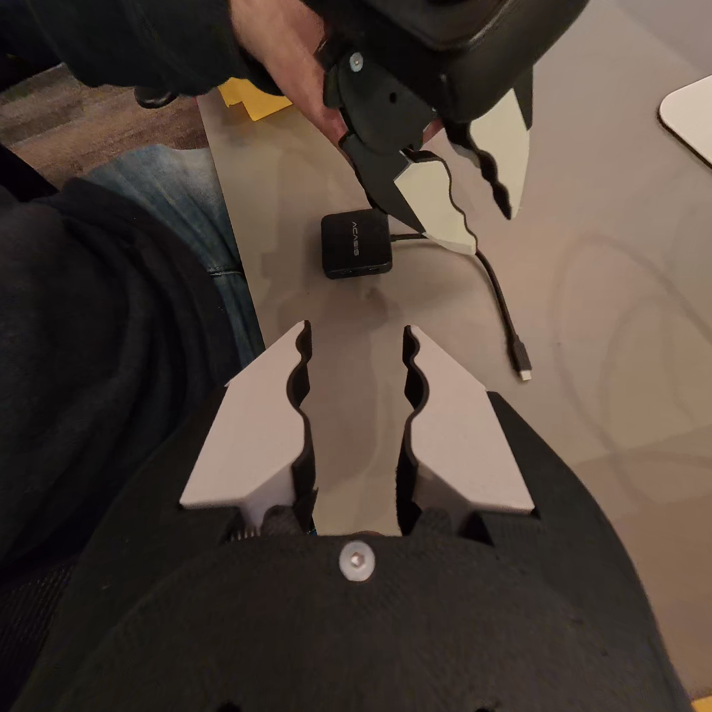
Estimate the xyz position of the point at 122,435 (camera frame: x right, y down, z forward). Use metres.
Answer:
(-0.165, 0.056, 0.212)

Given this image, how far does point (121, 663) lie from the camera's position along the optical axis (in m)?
0.039

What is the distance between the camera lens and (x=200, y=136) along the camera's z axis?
1387 millimetres

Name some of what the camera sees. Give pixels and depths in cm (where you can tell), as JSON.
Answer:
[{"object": "yellow paper", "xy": [254, 102], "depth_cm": 32.4}, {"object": "short black cable", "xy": [497, 289]}, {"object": "grey table", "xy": [577, 385], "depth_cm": 21.7}, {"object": "loose plug", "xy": [523, 356], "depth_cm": 22.2}, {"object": "small black square switch box", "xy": [356, 243], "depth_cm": 26.1}]

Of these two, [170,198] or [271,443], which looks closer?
[271,443]

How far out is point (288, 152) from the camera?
1.053 feet

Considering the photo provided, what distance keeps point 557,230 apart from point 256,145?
31.7cm

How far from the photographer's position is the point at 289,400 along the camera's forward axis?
0.290 feet

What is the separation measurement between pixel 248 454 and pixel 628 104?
1.450 ft

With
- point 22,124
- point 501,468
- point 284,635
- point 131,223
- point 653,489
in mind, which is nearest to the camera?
point 284,635

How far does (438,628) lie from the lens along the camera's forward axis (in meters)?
0.043

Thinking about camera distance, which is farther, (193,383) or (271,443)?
(193,383)

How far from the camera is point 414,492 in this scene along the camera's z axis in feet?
0.242

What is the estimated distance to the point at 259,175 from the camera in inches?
12.46

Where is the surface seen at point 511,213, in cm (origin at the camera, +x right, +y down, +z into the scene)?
(10.5, -9.7, 20.2)

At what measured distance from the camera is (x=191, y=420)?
0.081m

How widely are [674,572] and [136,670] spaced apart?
0.275 metres

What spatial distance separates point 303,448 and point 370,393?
0.163 m
